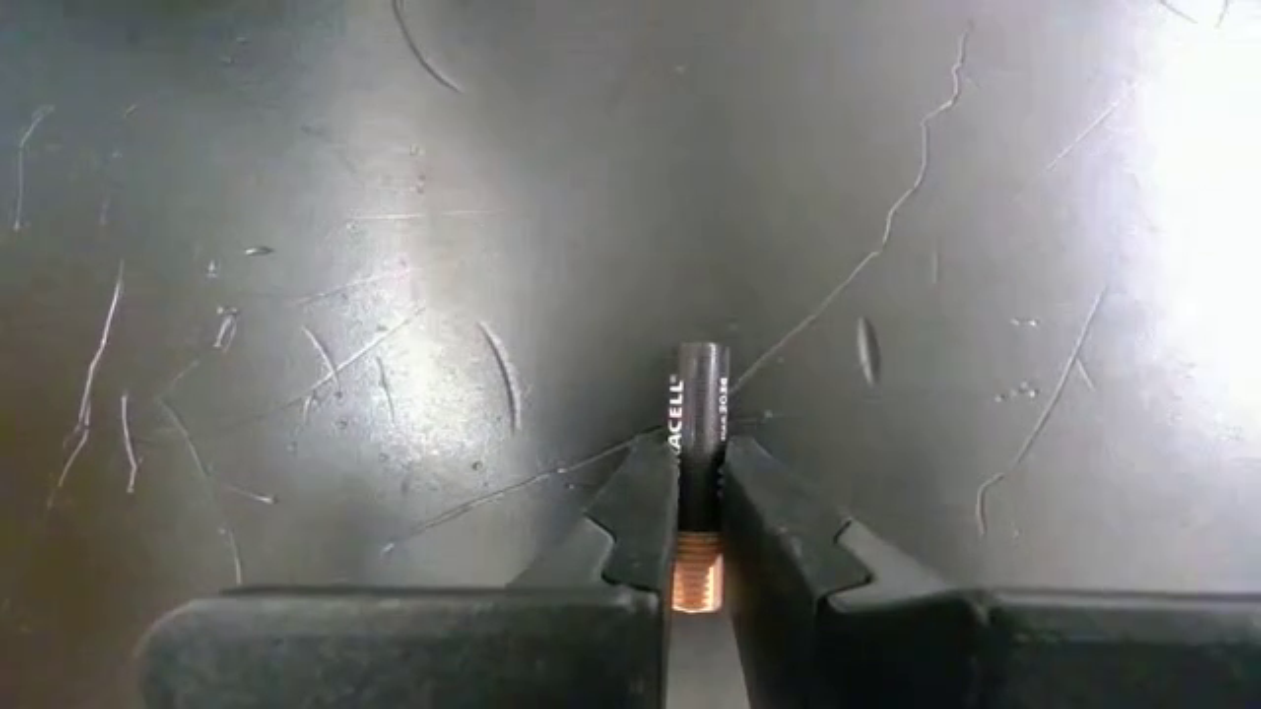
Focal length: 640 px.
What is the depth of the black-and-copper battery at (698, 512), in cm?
9.8
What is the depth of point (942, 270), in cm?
11.0
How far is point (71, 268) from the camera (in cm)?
10.7
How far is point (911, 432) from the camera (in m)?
0.108
